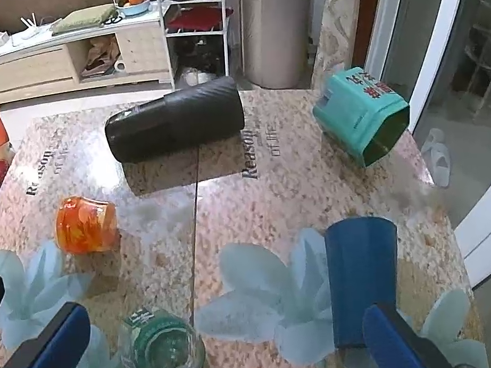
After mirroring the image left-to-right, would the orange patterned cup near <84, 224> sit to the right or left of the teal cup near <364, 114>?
right
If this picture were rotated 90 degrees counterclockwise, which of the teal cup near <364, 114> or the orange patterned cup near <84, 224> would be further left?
the teal cup
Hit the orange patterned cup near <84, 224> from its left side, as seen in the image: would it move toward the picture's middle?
yes
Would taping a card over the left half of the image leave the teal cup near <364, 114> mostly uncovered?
yes
